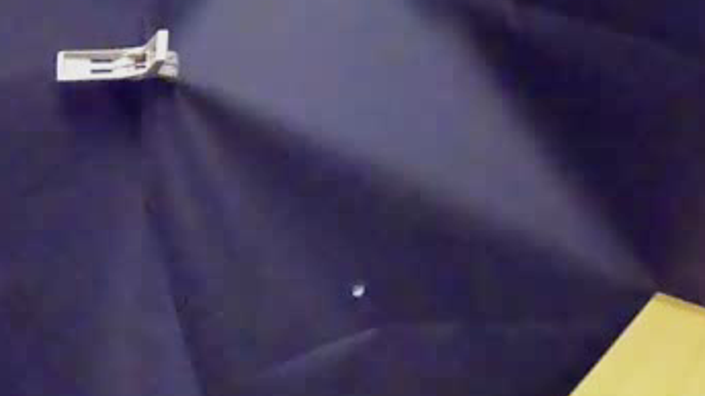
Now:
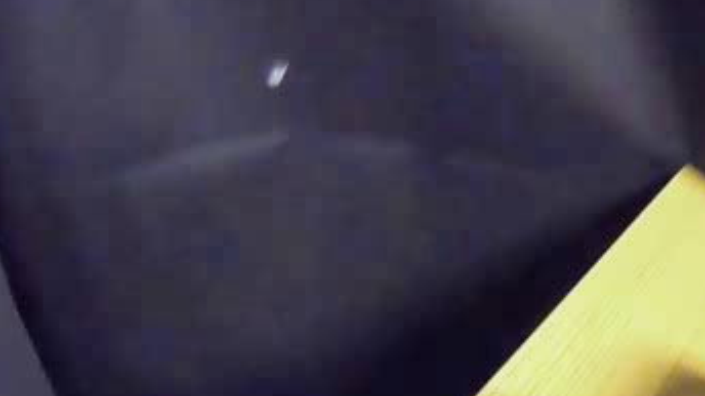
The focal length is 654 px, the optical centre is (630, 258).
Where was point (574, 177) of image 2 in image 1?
[583, 320]
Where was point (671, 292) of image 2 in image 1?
[645, 386]
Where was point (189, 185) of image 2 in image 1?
[320, 369]
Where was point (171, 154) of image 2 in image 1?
[305, 351]
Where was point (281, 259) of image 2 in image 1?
out of view
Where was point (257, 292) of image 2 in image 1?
out of view
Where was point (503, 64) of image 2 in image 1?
[500, 256]
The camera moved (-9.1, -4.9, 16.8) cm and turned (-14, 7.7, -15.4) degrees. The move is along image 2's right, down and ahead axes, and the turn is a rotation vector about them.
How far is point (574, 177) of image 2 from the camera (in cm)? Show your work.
In image 1: (583, 320)
Lens distortion: too large to triangulate
Depth by eye ≈ 44.3 cm
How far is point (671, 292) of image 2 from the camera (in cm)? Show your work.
In image 1: (645, 386)
Lens distortion: too large to triangulate
Depth by eye ≈ 37.2 cm
